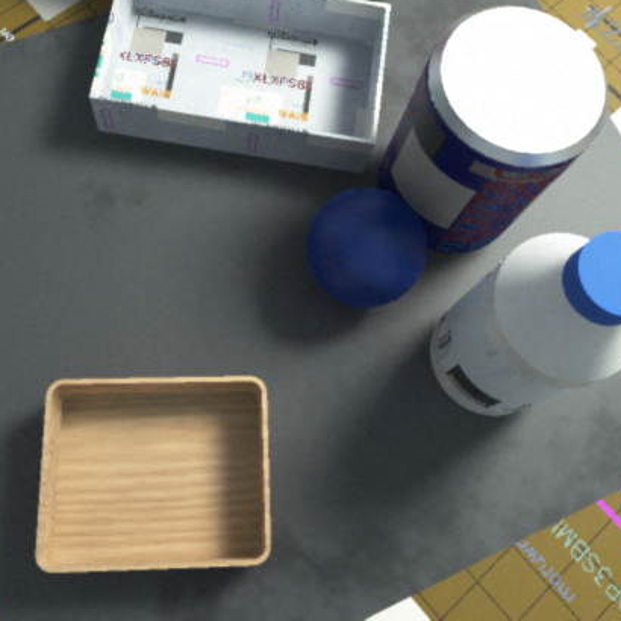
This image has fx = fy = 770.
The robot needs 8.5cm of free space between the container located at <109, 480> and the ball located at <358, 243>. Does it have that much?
No
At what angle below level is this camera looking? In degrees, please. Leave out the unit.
73
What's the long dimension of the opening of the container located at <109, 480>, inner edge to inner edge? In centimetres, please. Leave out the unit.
9.0
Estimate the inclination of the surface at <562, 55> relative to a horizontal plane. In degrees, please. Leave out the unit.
0
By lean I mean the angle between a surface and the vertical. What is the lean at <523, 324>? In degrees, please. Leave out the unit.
32
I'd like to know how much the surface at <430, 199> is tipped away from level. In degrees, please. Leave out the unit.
90
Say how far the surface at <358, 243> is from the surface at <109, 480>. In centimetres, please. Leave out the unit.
15.4
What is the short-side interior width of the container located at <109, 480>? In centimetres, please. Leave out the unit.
7.3
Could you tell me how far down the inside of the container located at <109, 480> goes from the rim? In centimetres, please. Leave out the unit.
2.6
